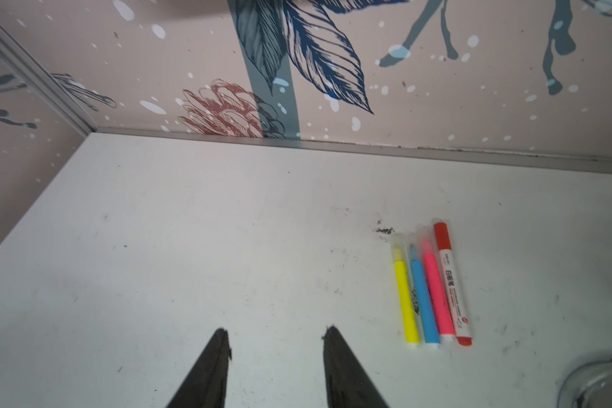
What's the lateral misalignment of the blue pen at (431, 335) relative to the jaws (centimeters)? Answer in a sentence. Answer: The lateral move that lines the hand up with the blue pen at (431, 335) is 18.7 cm right.
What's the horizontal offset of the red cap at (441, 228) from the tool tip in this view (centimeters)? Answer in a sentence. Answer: Measured left/right from the fingertips, the red cap at (441, 228) sits 23.8 cm right.
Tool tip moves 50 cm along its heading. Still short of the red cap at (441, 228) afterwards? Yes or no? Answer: no
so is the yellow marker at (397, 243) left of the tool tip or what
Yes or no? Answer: no
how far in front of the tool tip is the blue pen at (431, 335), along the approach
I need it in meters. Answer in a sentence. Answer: The approach depth from the fingertips to the blue pen at (431, 335) is about 0.128 m.
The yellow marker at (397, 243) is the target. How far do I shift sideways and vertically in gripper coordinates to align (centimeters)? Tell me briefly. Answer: Shift 18.2 cm right and 13.1 cm down.
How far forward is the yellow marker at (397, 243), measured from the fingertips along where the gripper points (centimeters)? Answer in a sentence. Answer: The remaining forward travel before the fingers are even with the yellow marker at (397, 243) is 23.1 cm.
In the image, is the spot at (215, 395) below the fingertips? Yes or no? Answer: Yes.
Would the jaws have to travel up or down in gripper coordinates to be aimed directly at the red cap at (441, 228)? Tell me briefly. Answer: The gripper should go down.
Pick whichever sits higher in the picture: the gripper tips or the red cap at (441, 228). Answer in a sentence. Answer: In the picture, the red cap at (441, 228) appears higher than the gripper tips.
